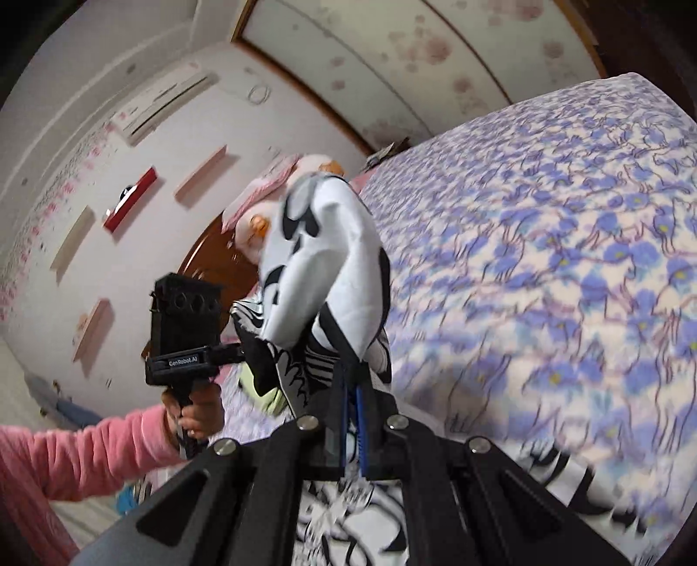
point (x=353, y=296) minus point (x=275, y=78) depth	-1.51 m.
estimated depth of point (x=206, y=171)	1.47 m.
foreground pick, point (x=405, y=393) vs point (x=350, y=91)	Point (x=405, y=393).
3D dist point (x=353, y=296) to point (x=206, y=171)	1.87 m.
